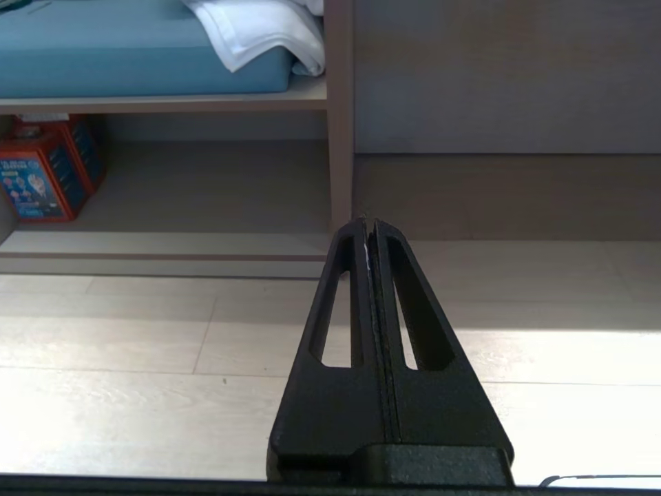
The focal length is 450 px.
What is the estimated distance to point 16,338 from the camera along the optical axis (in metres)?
0.923

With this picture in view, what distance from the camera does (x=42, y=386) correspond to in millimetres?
840

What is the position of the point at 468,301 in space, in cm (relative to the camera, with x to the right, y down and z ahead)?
(29.6, 11.3, 95.4)

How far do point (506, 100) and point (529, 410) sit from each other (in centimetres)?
84.8

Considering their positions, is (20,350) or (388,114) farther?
(388,114)

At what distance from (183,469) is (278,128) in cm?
91.6

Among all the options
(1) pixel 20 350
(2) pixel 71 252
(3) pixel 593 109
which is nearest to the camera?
(1) pixel 20 350

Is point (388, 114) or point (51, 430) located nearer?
point (51, 430)

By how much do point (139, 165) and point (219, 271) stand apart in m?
0.455

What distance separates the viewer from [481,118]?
1.281 meters

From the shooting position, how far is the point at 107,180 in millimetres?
1194

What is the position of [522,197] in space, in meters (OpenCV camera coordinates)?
(0.514, -0.135, 1.194)

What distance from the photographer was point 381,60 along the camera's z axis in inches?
47.17

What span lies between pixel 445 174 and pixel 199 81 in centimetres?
77.1

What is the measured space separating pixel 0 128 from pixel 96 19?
0.435 meters

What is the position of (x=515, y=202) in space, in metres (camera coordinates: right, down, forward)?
(0.489, -0.119, 1.181)

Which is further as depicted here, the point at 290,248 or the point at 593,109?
the point at 593,109

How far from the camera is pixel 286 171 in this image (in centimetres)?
118.8

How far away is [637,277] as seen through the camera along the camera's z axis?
0.982 meters

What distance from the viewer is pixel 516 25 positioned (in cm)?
112.2

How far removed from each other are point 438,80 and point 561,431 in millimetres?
904

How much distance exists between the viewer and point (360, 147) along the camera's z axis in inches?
53.73

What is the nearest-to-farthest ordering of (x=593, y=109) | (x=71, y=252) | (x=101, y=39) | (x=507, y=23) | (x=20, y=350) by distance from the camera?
(x=101, y=39), (x=20, y=350), (x=71, y=252), (x=507, y=23), (x=593, y=109)
